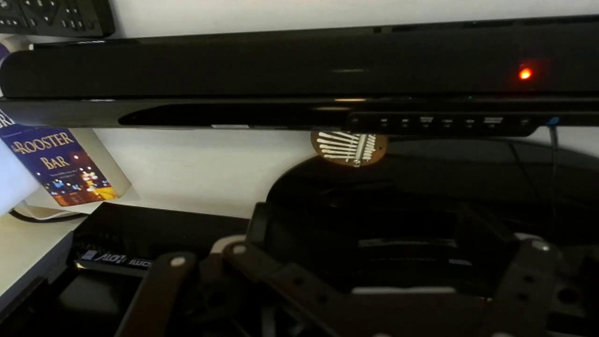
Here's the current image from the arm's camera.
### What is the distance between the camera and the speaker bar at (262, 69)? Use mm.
244 mm

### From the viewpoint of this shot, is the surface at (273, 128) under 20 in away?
yes

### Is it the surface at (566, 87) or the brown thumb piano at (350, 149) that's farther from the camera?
the brown thumb piano at (350, 149)

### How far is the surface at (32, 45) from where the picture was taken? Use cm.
31.5 cm

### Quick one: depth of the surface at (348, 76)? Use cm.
22.7 cm

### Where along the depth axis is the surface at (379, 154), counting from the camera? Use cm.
31.1 cm

